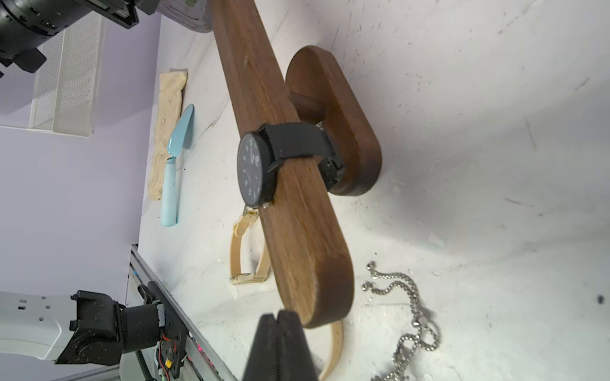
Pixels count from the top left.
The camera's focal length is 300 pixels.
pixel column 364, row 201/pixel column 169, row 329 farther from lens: Pixel column 169, row 329
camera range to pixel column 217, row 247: 389mm
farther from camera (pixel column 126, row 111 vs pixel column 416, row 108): Pixel column 126, row 111
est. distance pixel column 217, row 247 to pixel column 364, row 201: 236mm
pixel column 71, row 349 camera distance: 407mm
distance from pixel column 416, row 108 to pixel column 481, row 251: 84mm
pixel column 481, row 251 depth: 168mm
